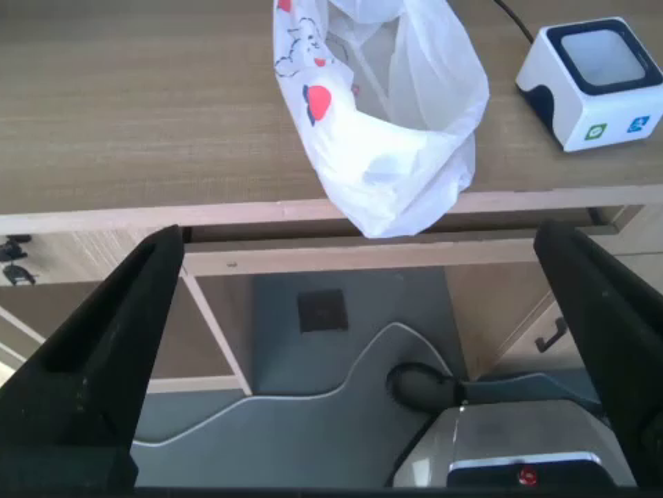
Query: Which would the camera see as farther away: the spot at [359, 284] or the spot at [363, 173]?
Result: spot at [359, 284]
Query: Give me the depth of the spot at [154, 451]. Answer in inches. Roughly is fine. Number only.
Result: 37
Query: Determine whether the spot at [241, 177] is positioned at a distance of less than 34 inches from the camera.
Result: Yes
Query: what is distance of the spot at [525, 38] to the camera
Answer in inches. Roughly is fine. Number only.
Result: 22
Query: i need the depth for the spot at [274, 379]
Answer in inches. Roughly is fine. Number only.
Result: 40
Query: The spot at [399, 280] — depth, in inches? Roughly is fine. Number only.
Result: 46
